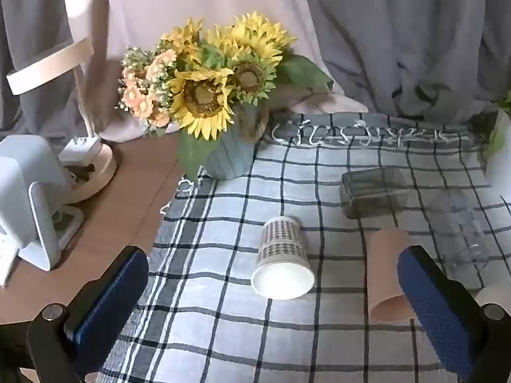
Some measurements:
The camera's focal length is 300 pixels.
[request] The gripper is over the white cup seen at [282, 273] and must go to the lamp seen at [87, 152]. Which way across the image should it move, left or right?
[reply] left
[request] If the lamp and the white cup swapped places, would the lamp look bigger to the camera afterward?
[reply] yes
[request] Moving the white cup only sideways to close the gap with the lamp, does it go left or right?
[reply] left
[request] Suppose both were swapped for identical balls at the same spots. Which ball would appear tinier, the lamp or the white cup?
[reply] the lamp
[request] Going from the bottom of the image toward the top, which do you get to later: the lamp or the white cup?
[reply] the lamp
